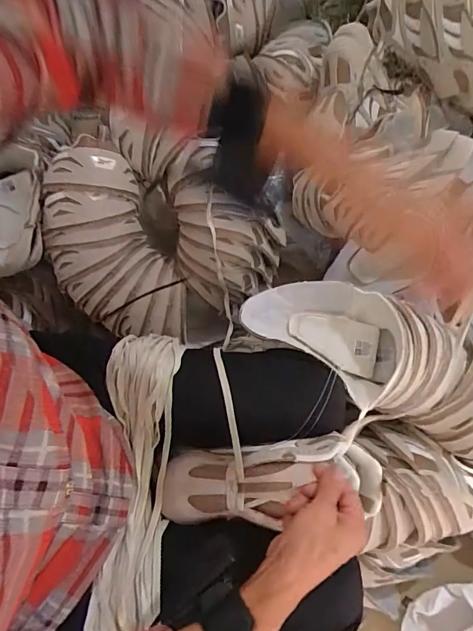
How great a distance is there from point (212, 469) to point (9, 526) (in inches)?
9.80

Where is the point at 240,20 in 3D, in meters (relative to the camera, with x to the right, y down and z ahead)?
(0.009, -0.691, 0.954)

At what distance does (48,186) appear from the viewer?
0.64 metres

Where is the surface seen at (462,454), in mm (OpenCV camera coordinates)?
(309, 191, 558)

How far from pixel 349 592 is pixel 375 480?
119 mm

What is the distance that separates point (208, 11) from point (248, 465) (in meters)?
0.99

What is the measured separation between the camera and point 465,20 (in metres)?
0.79

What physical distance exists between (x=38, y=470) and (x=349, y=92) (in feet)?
2.59

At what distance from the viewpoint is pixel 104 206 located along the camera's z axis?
25.60 inches

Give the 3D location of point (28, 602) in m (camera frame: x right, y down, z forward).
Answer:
(-0.176, 0.242, 0.344)

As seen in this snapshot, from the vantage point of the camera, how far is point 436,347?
0.57 metres

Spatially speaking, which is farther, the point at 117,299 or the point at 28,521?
the point at 117,299

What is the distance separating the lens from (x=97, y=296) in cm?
69.8

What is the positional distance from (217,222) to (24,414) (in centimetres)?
47.0

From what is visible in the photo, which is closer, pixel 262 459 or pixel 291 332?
pixel 262 459

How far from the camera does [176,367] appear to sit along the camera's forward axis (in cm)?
50.0

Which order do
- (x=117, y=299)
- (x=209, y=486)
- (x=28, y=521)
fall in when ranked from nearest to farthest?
(x=28, y=521) < (x=209, y=486) < (x=117, y=299)

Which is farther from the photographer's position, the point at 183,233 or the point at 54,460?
the point at 183,233

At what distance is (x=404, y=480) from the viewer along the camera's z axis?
549mm

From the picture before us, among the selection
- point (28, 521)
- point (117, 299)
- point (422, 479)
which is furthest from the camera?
point (117, 299)

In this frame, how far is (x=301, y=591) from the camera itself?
0.32m

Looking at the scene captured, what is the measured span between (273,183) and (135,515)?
64.7cm

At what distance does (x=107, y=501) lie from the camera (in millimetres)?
402
